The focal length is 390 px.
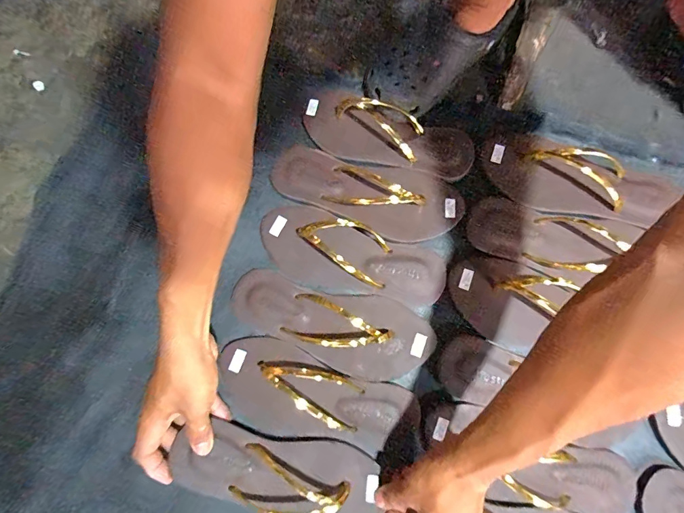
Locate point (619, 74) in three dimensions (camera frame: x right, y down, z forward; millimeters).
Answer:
(372, -244, 525)

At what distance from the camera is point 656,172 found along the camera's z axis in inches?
19.71

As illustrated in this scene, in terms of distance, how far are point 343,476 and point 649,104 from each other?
601 mm

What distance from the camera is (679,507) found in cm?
42.6

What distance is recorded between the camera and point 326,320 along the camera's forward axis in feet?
1.529

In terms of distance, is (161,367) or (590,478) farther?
(590,478)

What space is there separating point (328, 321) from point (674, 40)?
0.559 meters

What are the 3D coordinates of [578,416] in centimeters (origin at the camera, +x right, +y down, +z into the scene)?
(15.5, 10.5, 25.8)

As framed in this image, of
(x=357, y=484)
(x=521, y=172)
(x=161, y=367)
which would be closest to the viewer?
(x=161, y=367)

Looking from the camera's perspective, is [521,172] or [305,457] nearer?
[305,457]

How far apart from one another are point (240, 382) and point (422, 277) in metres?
0.246

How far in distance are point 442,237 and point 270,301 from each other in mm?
222

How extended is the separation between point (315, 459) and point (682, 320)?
0.362 m

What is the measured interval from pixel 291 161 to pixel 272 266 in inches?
5.50

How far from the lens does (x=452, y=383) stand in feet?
1.469

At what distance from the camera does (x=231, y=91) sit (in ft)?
0.989

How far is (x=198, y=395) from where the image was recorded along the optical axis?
383 millimetres

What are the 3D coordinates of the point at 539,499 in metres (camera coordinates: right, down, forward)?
(0.212, 0.261, 0.422)

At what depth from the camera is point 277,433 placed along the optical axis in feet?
1.455

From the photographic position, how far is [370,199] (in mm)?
473

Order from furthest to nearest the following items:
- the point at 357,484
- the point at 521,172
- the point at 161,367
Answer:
the point at 521,172, the point at 357,484, the point at 161,367

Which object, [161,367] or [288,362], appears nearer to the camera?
[161,367]

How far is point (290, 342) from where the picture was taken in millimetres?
462
